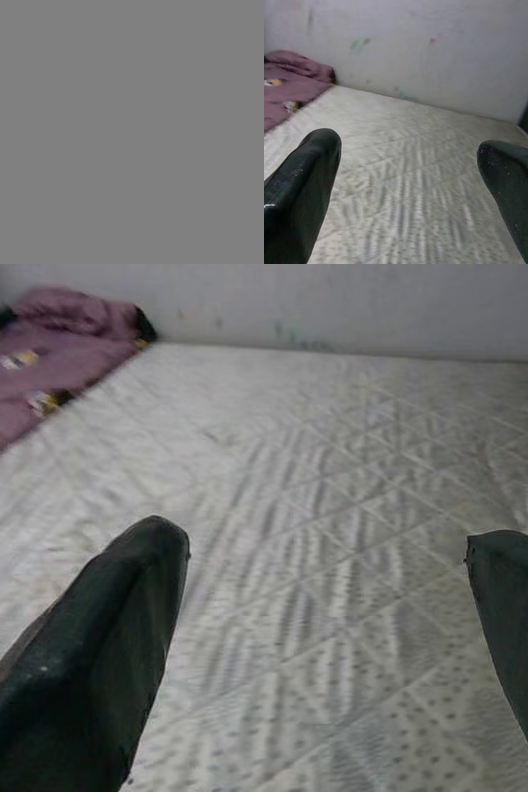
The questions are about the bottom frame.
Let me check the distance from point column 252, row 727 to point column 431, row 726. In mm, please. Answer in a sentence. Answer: The 3D distance between point column 252, row 727 and point column 431, row 726 comes to 184mm.
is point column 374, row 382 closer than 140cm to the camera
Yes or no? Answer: yes
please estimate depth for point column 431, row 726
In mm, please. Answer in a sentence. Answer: From the lens, point column 431, row 726 is about 452mm away.
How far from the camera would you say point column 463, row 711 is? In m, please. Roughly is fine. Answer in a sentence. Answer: Relative to the camera, point column 463, row 711 sits at a depth of 0.46m.
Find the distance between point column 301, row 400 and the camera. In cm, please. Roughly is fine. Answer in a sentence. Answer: Point column 301, row 400 lies at roughly 105cm from the camera.
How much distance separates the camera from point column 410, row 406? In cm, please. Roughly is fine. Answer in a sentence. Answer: The range from the camera to point column 410, row 406 is 101cm.
